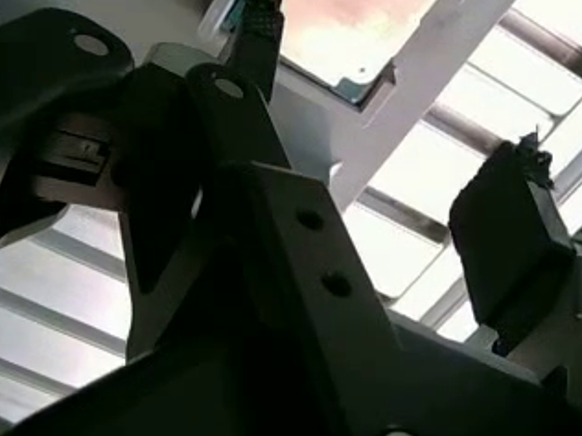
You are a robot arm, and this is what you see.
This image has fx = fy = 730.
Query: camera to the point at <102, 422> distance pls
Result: about 6.4 cm
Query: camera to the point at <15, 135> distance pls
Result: about 9.1 cm
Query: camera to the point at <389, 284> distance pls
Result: about 28.4 cm
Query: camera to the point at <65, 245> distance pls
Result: about 28.4 cm
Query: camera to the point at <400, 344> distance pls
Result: about 7.7 cm
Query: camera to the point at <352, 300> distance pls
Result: about 7.9 cm
